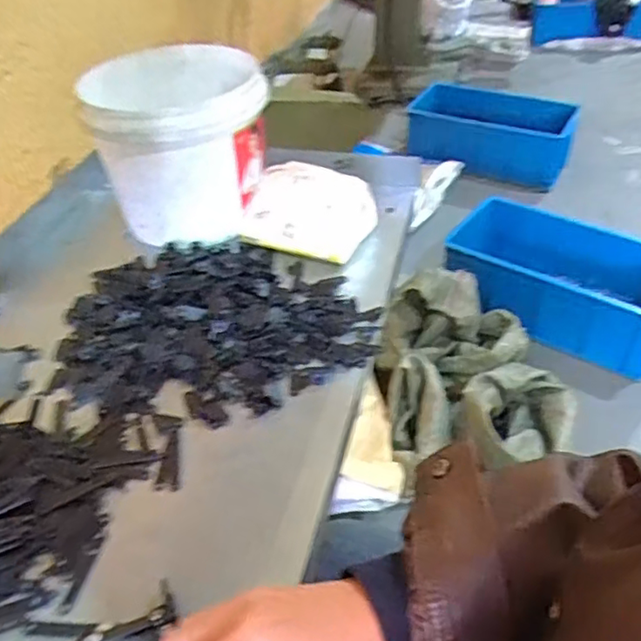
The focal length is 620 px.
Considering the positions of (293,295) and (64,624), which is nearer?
(64,624)

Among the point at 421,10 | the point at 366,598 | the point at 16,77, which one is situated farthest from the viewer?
the point at 421,10

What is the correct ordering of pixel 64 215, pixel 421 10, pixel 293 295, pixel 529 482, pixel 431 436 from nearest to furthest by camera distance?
1. pixel 529 482
2. pixel 293 295
3. pixel 64 215
4. pixel 431 436
5. pixel 421 10

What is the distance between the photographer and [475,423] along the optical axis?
127.9cm

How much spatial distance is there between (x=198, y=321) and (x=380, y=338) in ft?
0.530

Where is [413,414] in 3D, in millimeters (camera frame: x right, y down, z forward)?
(207, 211, 1382)

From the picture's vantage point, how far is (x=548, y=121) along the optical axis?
7.131 feet

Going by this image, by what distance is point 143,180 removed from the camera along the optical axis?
613 mm

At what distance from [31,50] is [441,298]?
4.182 ft

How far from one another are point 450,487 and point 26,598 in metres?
0.267

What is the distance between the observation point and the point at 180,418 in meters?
0.486

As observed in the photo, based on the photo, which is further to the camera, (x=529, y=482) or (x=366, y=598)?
(x=529, y=482)

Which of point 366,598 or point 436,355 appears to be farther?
point 436,355

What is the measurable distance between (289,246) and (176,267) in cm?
11.5

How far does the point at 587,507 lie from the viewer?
0.323 meters

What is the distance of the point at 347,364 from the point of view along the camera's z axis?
1.698ft

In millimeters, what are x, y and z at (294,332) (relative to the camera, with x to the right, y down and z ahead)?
(-22, 10, 543)

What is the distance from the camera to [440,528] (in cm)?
32.8

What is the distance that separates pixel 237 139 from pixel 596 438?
3.913ft

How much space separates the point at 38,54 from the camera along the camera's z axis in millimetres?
1688

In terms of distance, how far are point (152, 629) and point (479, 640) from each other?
185 mm

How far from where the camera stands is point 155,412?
0.492 metres

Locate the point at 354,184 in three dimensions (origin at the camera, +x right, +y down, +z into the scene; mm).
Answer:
(35, -137, 623)
